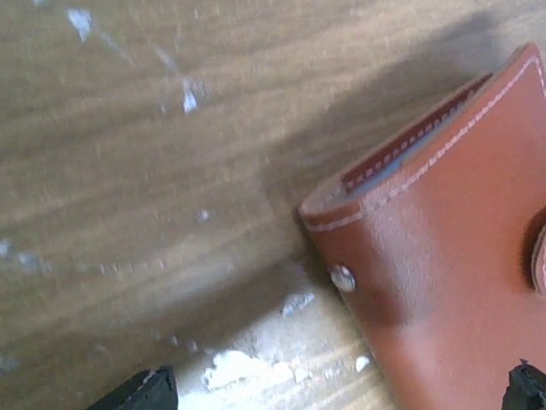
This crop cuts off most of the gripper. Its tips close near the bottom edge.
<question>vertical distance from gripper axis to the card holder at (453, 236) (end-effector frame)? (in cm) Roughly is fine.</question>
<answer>2cm up</answer>
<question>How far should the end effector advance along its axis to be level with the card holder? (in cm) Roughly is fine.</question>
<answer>approx. 3cm</answer>
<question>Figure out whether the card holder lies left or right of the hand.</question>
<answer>right</answer>
